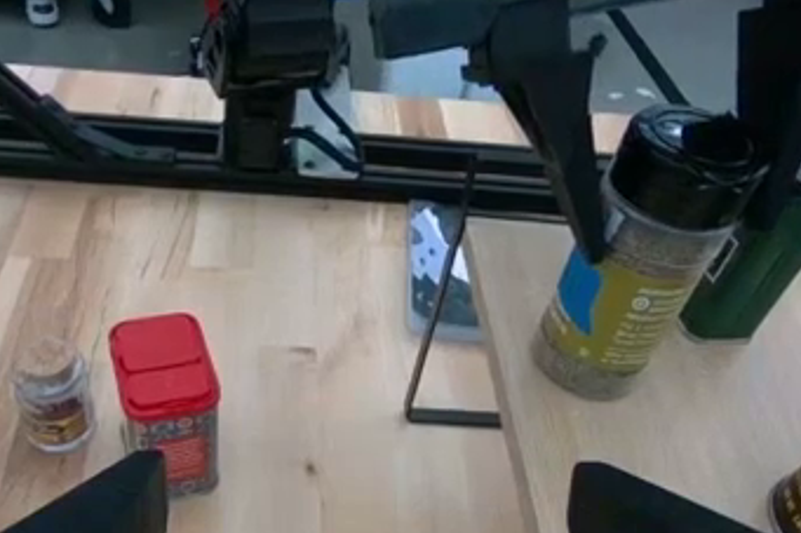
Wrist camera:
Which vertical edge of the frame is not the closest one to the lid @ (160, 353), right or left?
right
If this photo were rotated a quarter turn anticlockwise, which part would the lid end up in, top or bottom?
bottom
